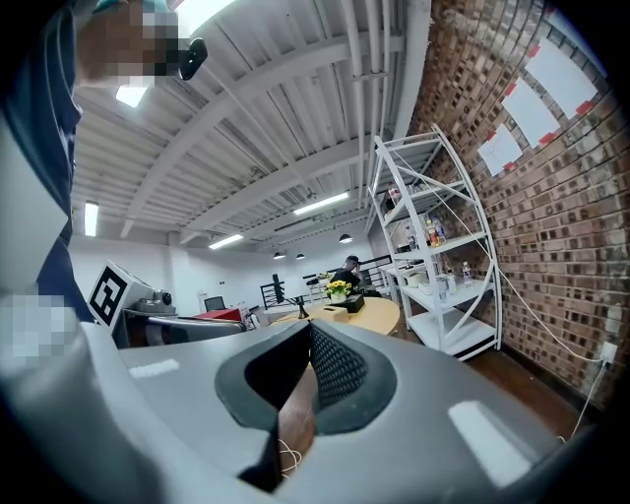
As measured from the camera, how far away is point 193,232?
3.02m

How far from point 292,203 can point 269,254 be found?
230.4 cm

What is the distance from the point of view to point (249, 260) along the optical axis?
206.01 inches

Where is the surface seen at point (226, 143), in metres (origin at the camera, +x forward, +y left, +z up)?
(1.580, 1.179, 1.434)

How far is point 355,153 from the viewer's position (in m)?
1.97

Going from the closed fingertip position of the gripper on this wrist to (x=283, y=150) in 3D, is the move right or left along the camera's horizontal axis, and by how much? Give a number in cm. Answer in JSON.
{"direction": "left", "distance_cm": 47.2}

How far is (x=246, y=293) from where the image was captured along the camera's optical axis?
5.12 metres

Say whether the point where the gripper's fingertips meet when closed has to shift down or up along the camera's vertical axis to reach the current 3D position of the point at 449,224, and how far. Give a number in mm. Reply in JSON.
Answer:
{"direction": "up", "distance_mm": 307}

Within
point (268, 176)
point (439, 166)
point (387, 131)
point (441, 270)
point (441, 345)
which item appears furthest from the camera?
point (268, 176)

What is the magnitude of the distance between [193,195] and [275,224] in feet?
7.66

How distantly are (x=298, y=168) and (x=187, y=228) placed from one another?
316.3 centimetres

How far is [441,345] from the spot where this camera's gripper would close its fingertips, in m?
1.25

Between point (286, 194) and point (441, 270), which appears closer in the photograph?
point (441, 270)

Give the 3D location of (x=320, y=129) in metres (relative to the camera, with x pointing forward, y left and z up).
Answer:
(1.770, -0.078, 1.701)

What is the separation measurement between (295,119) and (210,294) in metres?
5.09

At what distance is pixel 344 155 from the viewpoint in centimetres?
202.3

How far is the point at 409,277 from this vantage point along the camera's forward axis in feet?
4.79

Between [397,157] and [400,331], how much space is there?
1994 millimetres

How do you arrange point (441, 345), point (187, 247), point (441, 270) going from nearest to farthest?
point (441, 345) < point (441, 270) < point (187, 247)

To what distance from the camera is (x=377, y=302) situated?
1039 mm

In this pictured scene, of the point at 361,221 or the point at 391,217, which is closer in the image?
the point at 391,217

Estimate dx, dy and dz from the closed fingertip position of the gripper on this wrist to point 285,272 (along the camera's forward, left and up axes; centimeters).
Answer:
(502.1, 100.3, -72.4)

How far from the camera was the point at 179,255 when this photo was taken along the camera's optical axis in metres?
3.28

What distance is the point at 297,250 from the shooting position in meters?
5.09

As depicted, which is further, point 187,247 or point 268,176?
point 187,247

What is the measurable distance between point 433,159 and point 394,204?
1.992ft

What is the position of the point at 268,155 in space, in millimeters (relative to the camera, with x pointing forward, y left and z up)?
(2045, 726, 1481)
